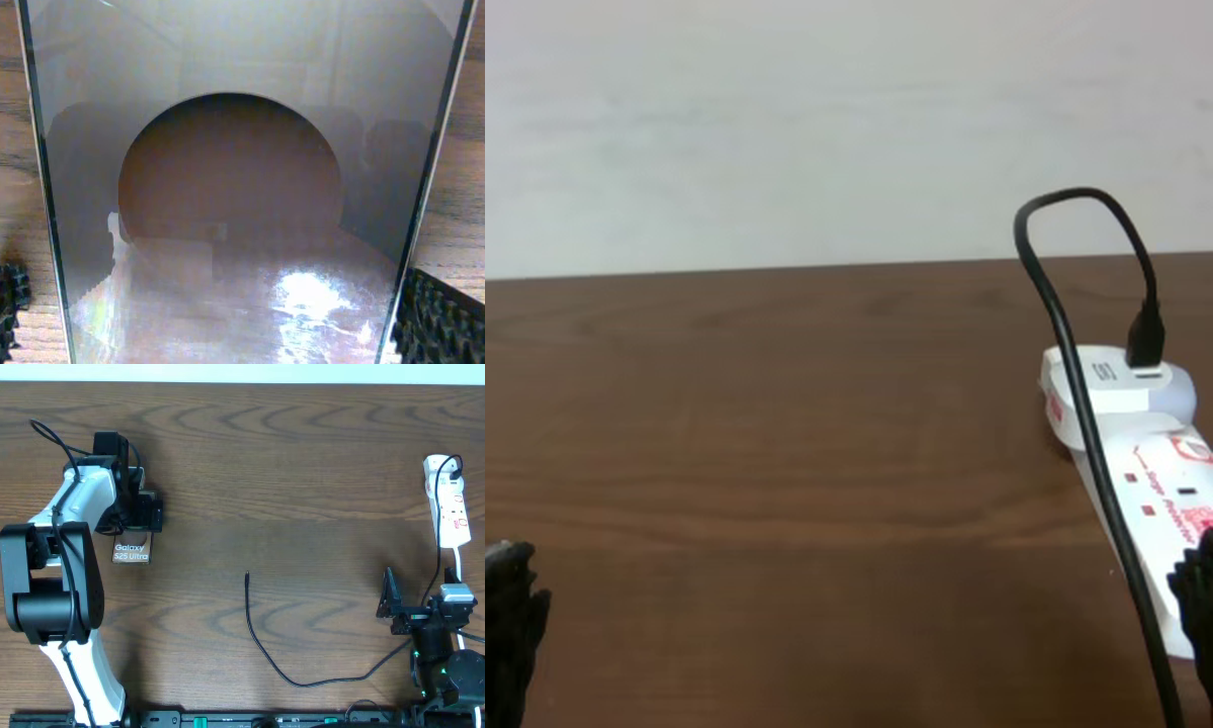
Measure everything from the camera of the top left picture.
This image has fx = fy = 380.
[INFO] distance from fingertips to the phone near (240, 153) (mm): 38
